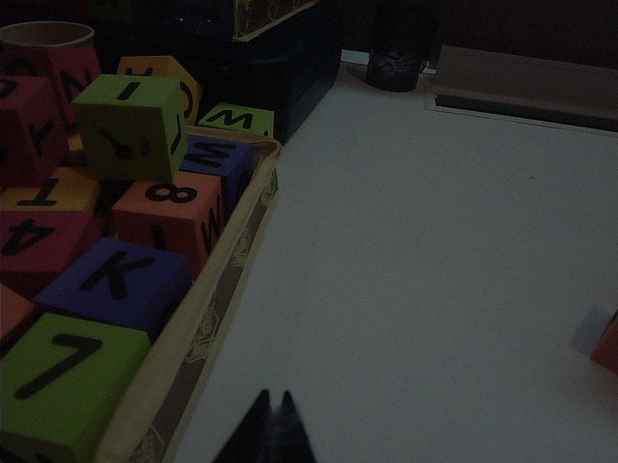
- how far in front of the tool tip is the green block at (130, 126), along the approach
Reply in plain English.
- Approx. 19.5 centimeters.
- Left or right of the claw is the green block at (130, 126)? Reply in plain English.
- I'd say left.
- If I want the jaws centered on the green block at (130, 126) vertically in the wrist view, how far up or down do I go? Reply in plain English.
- Looks like 0.7 centimeters up.
